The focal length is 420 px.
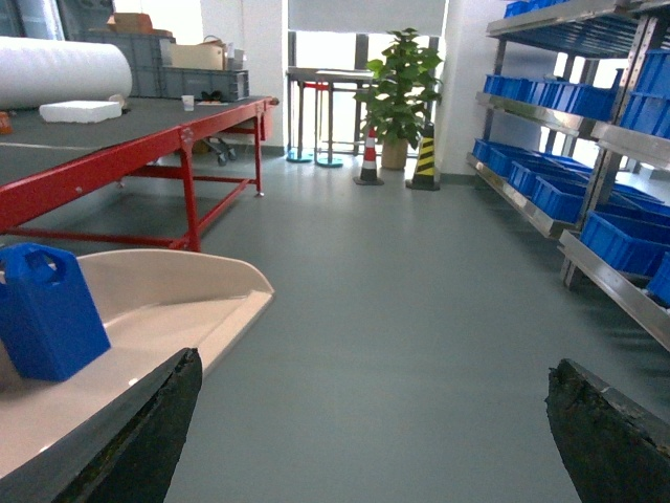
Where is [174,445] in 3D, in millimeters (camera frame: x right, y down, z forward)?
(-35, 39, 87)

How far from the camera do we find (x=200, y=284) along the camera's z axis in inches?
14.38

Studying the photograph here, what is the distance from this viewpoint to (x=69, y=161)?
1338 mm

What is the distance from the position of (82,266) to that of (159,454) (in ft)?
1.032

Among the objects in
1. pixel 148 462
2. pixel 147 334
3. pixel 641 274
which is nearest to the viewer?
pixel 148 462

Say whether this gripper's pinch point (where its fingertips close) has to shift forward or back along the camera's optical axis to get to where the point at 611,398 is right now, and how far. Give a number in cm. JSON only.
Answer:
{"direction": "back", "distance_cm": 2.2}

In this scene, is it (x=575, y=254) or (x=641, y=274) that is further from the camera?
(x=575, y=254)

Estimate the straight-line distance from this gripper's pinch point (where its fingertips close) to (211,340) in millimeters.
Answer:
223

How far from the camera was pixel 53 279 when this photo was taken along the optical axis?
11.15 inches

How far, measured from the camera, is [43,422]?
241 millimetres

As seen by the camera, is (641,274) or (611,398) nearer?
(611,398)

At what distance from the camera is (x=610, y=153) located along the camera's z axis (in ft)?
6.734

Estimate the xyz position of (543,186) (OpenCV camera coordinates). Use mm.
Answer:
(1229, -450, 2542)

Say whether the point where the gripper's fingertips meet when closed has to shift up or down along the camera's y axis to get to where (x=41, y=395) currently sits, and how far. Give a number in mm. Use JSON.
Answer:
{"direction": "down", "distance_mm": 64}

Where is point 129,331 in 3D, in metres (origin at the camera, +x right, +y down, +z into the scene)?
(-0.170, 0.058, 0.332)

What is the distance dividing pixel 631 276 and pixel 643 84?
2.650 feet

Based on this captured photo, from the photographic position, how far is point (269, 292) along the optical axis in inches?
14.13

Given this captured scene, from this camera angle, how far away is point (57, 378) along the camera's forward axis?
276mm

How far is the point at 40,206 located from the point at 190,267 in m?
1.120

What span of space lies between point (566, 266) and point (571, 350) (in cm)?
72.2

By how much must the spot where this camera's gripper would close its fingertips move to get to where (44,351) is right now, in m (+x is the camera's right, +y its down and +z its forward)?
(-0.203, 0.037, 0.169)

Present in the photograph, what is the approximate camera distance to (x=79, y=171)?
134.9cm

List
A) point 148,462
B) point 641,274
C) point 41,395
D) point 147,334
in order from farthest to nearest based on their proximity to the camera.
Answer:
point 641,274
point 147,334
point 41,395
point 148,462

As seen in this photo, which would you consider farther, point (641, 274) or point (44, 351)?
point (641, 274)

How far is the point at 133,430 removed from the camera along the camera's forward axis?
2.86 inches

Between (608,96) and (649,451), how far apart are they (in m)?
2.615

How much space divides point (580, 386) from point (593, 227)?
2241 millimetres
